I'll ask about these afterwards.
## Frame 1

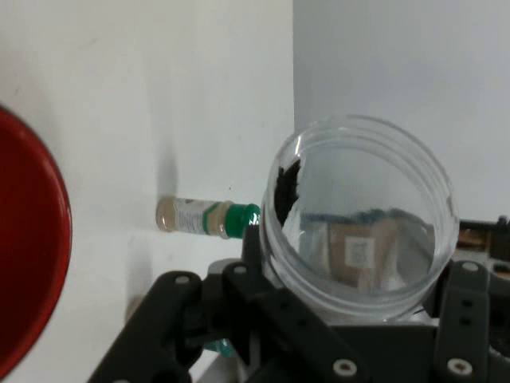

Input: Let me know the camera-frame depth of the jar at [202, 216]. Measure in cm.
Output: 45.5 centimeters
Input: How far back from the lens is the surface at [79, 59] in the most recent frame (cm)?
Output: 37.4 centimeters
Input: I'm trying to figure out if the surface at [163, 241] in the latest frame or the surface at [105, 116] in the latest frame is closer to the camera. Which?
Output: The surface at [105, 116] in the latest frame
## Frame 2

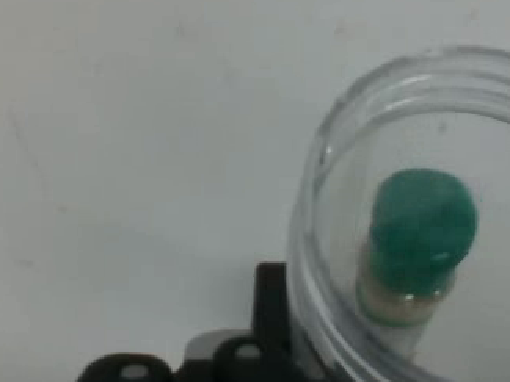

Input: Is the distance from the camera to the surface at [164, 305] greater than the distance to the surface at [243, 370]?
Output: Yes
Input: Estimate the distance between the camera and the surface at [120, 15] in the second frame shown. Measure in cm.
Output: 49.4 centimeters
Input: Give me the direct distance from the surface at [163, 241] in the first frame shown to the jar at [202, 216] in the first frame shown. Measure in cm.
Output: 6.3 centimeters
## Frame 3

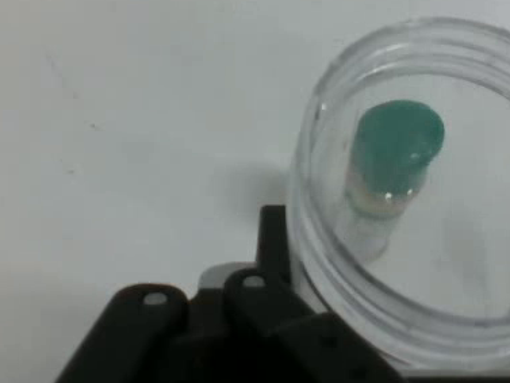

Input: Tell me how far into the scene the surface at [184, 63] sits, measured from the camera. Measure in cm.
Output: 46.3 centimeters
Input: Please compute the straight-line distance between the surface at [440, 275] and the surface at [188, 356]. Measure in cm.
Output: 29.4 centimeters
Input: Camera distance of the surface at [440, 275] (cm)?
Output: 41.2 centimeters
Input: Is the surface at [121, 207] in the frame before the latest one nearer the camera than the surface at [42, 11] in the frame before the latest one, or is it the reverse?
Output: The surface at [121, 207] in the frame before the latest one
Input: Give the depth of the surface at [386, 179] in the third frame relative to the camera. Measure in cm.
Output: 33.4 centimeters
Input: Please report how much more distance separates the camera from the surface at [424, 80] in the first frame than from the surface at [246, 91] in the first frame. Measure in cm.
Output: 24.9 centimeters
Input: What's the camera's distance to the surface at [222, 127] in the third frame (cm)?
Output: 44.4 centimeters
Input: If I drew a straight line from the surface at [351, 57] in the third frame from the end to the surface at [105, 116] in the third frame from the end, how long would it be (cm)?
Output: 64.2 centimeters
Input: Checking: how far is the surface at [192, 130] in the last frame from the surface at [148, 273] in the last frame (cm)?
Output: 8.7 centimeters
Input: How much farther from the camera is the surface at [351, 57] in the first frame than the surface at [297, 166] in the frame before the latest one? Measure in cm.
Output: 48.4 centimeters
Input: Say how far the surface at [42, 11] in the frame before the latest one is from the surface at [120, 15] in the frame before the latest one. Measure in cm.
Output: 3.9 centimeters
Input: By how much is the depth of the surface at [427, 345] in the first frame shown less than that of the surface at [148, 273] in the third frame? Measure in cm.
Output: 28.6 centimeters
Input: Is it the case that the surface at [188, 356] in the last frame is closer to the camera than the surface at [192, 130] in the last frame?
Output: Yes
